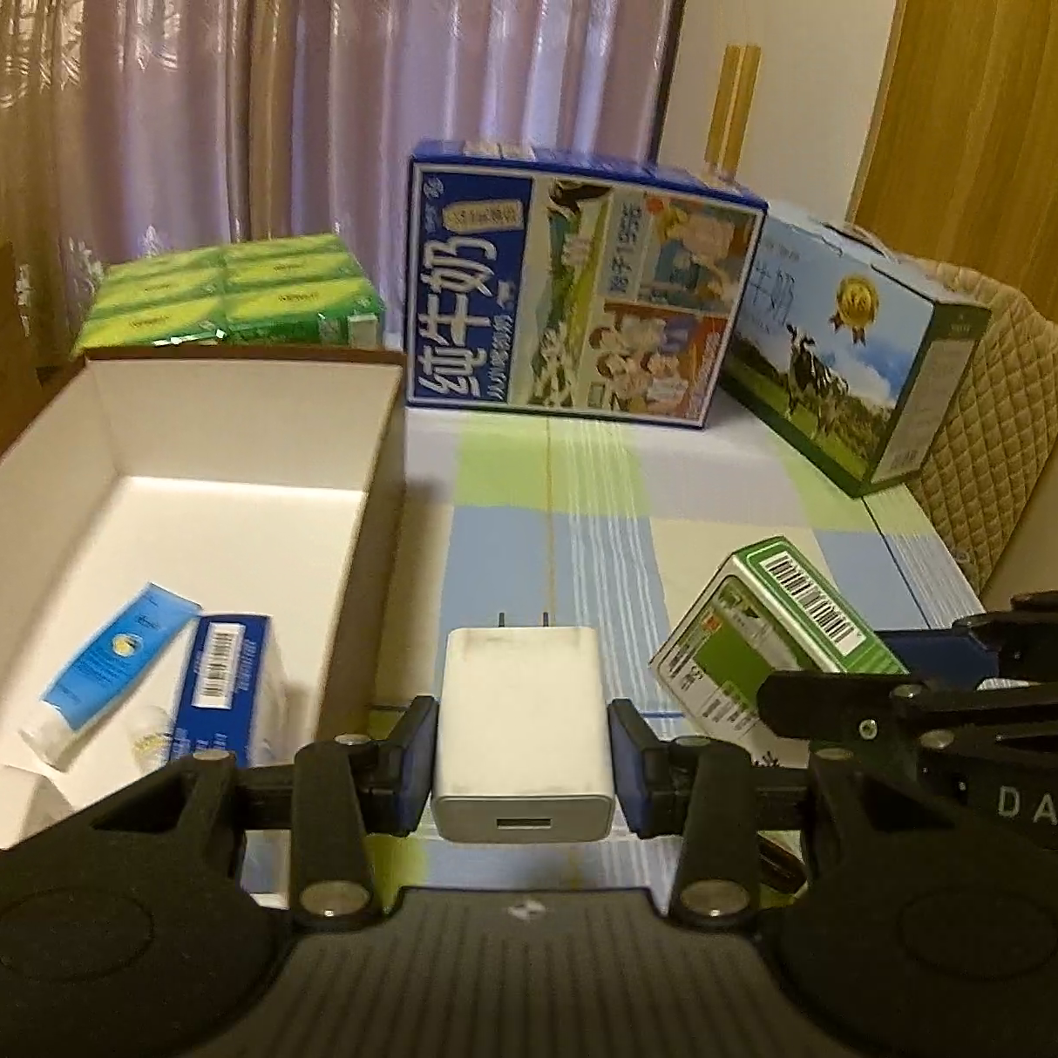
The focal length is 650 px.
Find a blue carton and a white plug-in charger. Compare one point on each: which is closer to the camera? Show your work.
Blue carton: pixel (220, 689), depth: about 24.8 cm
White plug-in charger: pixel (521, 724), depth: about 13.9 cm
Compare the depths: 13.9 < 24.8
Answer: white plug-in charger
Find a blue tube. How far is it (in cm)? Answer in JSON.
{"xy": [107, 663], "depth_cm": 29.9}
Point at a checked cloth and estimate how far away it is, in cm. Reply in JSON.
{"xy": [595, 524], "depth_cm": 45.8}
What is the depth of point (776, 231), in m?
0.508
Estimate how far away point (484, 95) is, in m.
1.031
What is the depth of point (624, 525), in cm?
46.2
